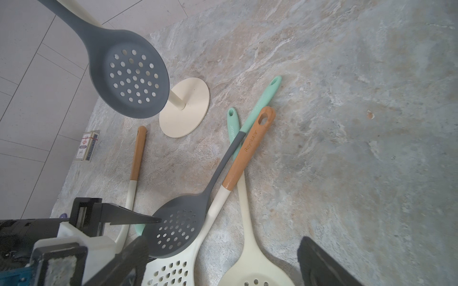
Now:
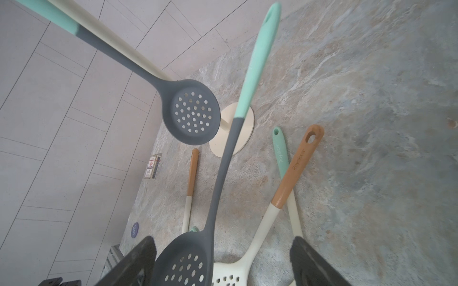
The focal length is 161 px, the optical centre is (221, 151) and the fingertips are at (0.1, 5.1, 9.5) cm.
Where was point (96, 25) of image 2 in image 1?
out of view
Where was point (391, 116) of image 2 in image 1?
[329, 105]
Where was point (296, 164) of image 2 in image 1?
[248, 146]
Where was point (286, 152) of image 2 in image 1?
[239, 134]
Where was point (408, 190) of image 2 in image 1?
[336, 171]
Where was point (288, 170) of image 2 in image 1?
[240, 152]
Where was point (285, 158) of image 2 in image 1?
[238, 140]
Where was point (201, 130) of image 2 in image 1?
[146, 100]
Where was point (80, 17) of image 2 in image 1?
out of view
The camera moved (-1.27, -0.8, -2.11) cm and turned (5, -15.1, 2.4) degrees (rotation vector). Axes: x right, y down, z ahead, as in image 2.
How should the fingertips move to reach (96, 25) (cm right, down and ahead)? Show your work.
Match in image 1: out of view, so can't triangulate
Depth by eye: about 18.8 cm
Right of the camera: about -14.7 cm
Down from the camera: about -13.8 cm
Offset = (right, down, depth) - fingertips = (-14.7, -13.8, 18.8) - (0.1, 5.1, 9.5) = (-14.8, -18.9, 9.3) cm
Is that point where the fingertips would close? no
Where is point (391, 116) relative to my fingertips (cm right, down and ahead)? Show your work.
Match in image 1: (329, 105)
Lens distortion: small, but non-square pixels can throw off triangulation
Depth by eye: about 21.0 cm
Right of the camera: about 22.2 cm
Down from the camera: about -4.3 cm
Offset = (right, down, depth) - fingertips = (22.2, -4.3, 21.0) - (0.1, 5.1, 9.5) = (22.1, -9.4, 11.5) cm
Is that point where the fingertips would close? no
